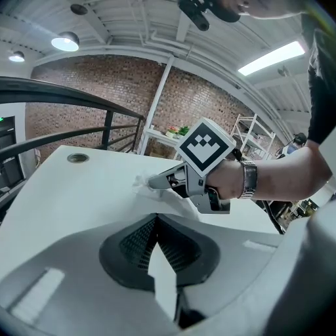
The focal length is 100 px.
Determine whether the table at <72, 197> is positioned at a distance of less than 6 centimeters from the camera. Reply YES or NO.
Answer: NO
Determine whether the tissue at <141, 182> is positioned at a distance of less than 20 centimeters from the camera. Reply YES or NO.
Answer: NO
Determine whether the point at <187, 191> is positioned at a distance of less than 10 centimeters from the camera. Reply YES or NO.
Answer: NO
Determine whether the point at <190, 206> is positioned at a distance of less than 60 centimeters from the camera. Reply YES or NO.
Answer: YES
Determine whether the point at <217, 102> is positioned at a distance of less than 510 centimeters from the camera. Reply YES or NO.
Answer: YES
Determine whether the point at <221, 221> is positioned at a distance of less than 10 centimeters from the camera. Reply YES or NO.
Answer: NO
